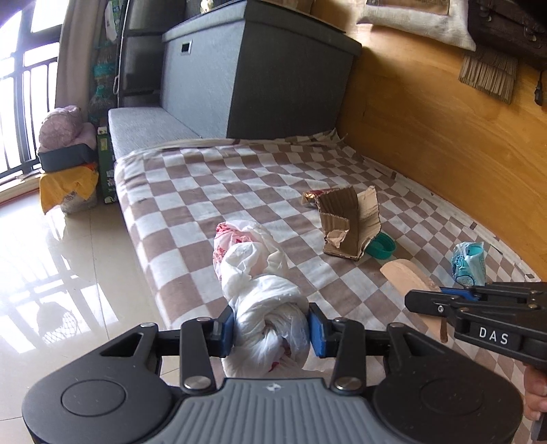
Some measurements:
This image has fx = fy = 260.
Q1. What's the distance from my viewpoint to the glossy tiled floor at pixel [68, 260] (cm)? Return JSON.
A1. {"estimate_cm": 86.6}

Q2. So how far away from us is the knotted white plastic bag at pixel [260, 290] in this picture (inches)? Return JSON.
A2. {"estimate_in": 5.1}

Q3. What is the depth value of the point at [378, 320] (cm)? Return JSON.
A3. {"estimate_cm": 24.5}

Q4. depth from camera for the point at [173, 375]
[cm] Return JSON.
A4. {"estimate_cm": 64.1}

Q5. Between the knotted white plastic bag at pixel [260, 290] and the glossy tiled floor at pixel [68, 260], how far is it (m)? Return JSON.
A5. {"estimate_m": 1.162}

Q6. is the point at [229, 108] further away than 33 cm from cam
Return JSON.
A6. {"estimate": true}

